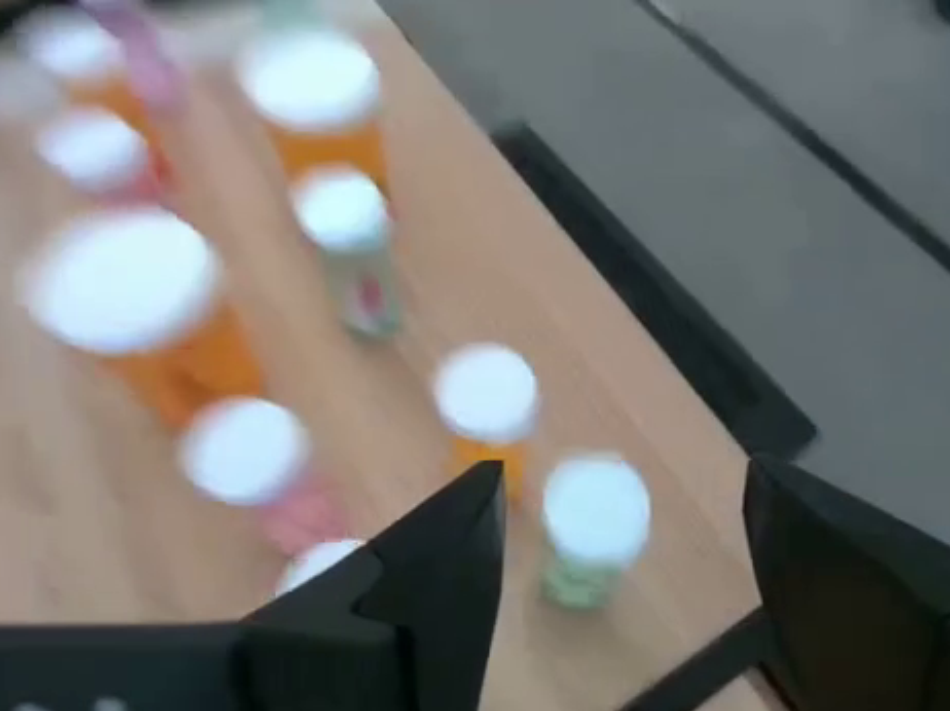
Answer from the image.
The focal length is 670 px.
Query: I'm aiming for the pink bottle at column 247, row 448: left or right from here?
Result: Left.
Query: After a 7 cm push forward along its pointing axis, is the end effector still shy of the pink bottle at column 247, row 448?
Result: No.
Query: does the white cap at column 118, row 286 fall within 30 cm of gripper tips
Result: Yes.
